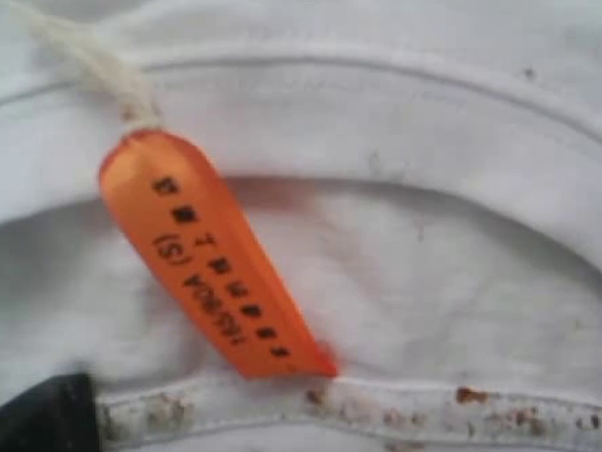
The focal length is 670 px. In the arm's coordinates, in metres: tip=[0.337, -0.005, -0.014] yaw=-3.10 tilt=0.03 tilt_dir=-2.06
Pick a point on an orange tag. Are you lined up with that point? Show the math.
Orange tag: pixel (169, 200)
Spot straight below the gripper: (364, 408)
Offset right in the picture ≈ -0.029 m
Offset up in the picture ≈ 0.042 m
Picture right, in the arm's axes = (cos(yaw), sin(yaw)) = (cos(-3.10), sin(-3.10)) = (-0.999, -0.042)
Picture up, in the arm's axes = (-sin(yaw), cos(yaw)) = (0.042, -0.999)
Move = offset right × picture right + offset up × picture up = -0.029 × (-0.999, -0.042) + 0.042 × (0.042, -0.999) = (0.031, -0.041) m
Goal = tip + move = (0.337, -0.005) + (0.031, -0.041) = (0.368, -0.046) m
Distance to move = √(0.031² + (-0.041)²) = 0.051 m
Lined up (within 0.02 m)? 0.051 ≥ 0.02, so no
